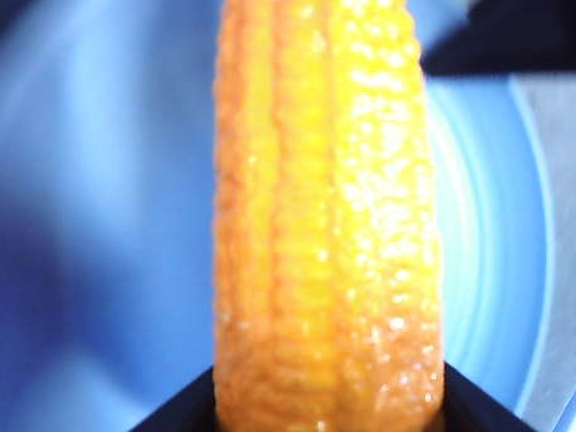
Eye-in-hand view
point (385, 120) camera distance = 9.7cm
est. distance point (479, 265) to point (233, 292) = 24.3cm
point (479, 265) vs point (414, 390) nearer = point (414, 390)
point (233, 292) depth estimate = 9.8cm
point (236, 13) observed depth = 10.7cm
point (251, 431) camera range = 9.1cm
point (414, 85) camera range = 10.3cm
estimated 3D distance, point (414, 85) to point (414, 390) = 5.4cm
